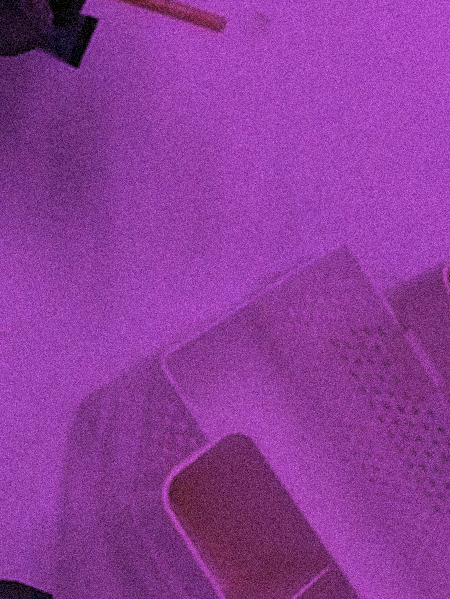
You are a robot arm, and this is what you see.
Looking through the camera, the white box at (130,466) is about 15 inches away.
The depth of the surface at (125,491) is 15 inches.
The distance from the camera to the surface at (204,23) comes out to 22 inches.
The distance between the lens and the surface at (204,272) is 20 inches.
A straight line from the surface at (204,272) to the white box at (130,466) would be 6 inches long.
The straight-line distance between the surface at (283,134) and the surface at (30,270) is 8 inches.
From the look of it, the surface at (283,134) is 22 inches from the camera.
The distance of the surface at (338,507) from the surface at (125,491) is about 6 inches.
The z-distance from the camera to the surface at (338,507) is 19 inches.
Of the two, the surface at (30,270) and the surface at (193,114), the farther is the surface at (193,114).
